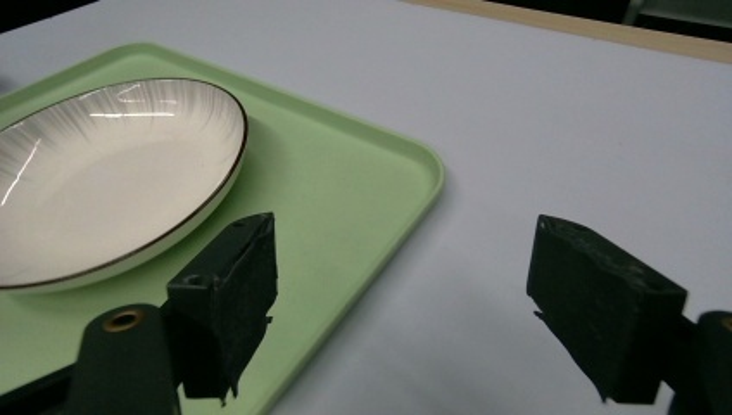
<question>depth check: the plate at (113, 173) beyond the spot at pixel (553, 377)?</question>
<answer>Yes</answer>
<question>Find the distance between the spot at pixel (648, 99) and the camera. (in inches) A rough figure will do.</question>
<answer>11 in</answer>
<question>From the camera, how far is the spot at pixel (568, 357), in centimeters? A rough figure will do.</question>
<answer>16 cm</answer>
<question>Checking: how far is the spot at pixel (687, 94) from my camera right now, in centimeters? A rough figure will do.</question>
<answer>27 cm</answer>
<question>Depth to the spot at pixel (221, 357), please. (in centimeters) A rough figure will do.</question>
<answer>7 cm</answer>
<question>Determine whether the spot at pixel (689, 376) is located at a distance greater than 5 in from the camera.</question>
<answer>No</answer>
